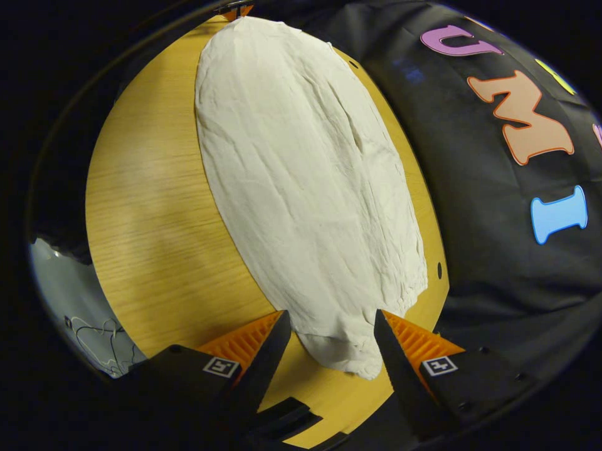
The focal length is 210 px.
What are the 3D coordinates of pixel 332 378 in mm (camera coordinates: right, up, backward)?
(24, -178, -150)

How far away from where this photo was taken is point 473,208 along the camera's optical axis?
1.546ft

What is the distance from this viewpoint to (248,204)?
14.1cm

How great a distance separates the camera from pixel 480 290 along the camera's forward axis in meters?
0.492

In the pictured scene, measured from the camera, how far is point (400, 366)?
0.239ft

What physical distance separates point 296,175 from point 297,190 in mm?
17

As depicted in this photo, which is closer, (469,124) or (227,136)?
(227,136)

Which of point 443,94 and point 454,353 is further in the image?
point 443,94

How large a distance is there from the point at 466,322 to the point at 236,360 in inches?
37.10

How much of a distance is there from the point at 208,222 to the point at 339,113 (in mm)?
224

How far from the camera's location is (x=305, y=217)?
167 mm

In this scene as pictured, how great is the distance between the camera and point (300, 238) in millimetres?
161

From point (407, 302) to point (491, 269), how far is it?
1.732ft

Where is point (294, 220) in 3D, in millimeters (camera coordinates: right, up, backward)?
(-5, 4, -161)

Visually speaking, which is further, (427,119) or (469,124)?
(427,119)

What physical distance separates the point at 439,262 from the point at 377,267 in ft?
1.457

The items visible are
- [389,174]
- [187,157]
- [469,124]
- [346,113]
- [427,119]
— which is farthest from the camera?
[427,119]

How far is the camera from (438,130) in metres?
0.496

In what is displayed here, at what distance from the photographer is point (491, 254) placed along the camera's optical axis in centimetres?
44.1

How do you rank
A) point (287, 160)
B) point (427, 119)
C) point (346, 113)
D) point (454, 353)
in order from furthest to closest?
point (427, 119) → point (346, 113) → point (287, 160) → point (454, 353)

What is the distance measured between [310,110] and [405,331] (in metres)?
0.259

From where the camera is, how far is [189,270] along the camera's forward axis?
0.109 metres

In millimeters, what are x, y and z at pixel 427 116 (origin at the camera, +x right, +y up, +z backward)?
(420, 441, -506)
